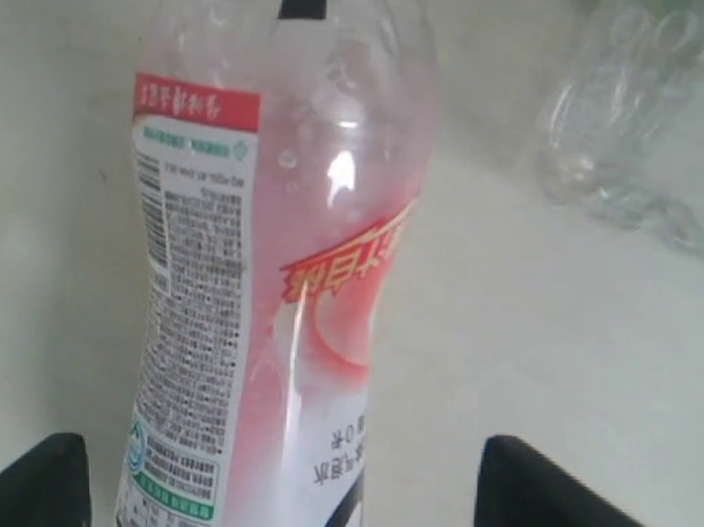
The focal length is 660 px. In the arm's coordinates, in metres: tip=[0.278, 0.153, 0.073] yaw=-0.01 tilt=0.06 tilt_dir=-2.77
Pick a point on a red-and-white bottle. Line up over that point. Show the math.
Red-and-white bottle: pixel (258, 339)
Spot straight below the gripper: (293, 413)
Gap right in the picture ≈ -0.008 m
Gap up in the picture ≈ 0.017 m
Picture right, in the arm's axes = (cos(yaw), sin(yaw)) = (cos(-0.01), sin(-0.01)) = (1.000, -0.010)
Picture up, in the arm's axes = (-sin(yaw), cos(yaw)) = (0.010, 1.000)
Move = gap right * picture right + gap up * picture up = -0.008 * (1.000, -0.010) + 0.017 * (0.010, 1.000) = (-0.008, 0.017) m
Goal = tip + move = (0.278, 0.153) + (-0.008, 0.017) = (0.270, 0.170) m
Length of the move = sqrt((-0.008)^2 + 0.017^2) = 0.019 m
Lined up before moving (within 0.02 m)? 0.019 < 0.02, so yes
